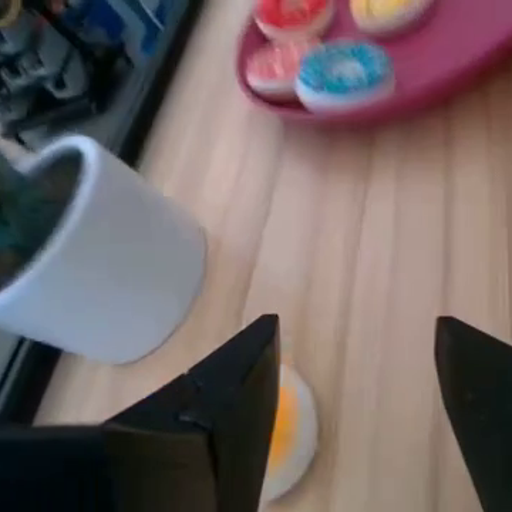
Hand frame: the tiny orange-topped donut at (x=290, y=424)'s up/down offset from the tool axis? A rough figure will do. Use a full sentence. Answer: In the eye-in-hand camera, the up/down gap between the gripper's aim and the tiny orange-topped donut at (x=290, y=424) is 5 centimeters down.
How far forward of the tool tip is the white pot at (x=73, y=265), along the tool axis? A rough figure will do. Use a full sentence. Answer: The forward offset of the white pot at (x=73, y=265) from the gripper's fingertips along the gripper's axis is 8 centimeters.
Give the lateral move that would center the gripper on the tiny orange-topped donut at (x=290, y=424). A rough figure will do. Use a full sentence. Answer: The side offset from the fingertips to the tiny orange-topped donut at (x=290, y=424) works out to 2 centimeters left.
